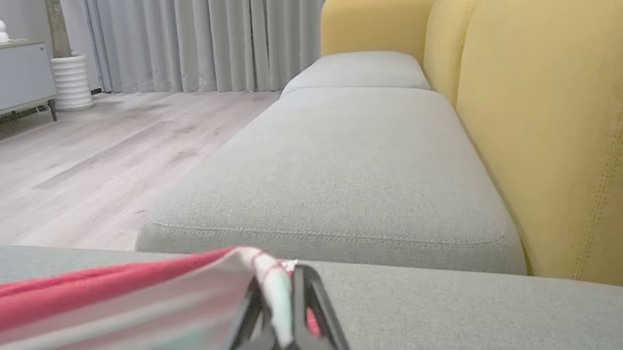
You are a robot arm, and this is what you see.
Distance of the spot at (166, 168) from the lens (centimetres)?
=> 198.4 cm from the camera.
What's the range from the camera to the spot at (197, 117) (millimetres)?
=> I'd say 2920 mm.
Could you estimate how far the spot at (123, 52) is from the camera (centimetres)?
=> I'd say 388.8 cm.
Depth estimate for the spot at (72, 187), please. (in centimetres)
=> 179.9 cm.
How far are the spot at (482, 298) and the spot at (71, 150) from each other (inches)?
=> I get 92.2 in.
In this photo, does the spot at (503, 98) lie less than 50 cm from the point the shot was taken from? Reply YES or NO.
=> NO
